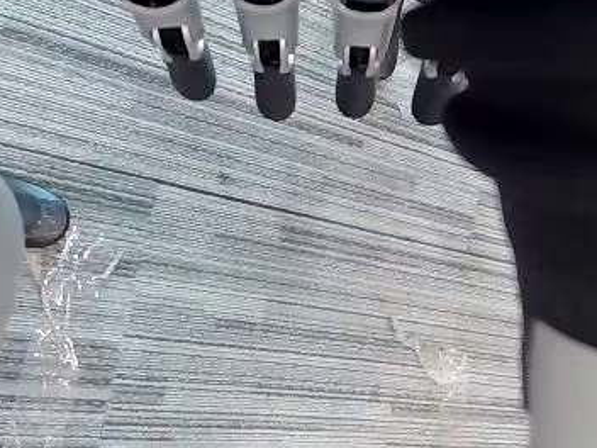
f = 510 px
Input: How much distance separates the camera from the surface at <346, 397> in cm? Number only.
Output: 65.8
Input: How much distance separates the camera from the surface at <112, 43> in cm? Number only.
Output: 52.9
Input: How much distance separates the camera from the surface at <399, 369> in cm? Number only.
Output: 68.8
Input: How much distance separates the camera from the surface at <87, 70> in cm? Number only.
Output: 52.1
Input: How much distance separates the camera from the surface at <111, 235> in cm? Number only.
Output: 53.8
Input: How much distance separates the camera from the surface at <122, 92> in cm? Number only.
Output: 53.4
